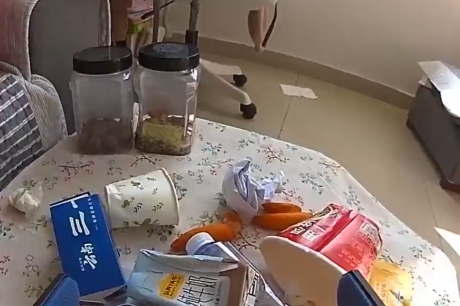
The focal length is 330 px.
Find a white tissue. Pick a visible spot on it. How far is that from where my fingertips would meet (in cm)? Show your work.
Where the fingertips would meet: pixel (207, 272), depth ~ 13.1 cm
White tissue: pixel (245, 193), depth ~ 38.6 cm
Forward = object depth - fingertip depth = 38.6 - 13.1 = 25.5 cm
Right of the fingertips ~ 4.4 cm
Down from the fingertips ~ -2.7 cm
Total distance = sqrt(forward**2 + right**2 + down**2) = sqrt(25.5**2 + 4.4**2 + (-2.7)**2) = 26.0 cm
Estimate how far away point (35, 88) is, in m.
0.44
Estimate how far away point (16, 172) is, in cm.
45.0
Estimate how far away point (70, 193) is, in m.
0.42
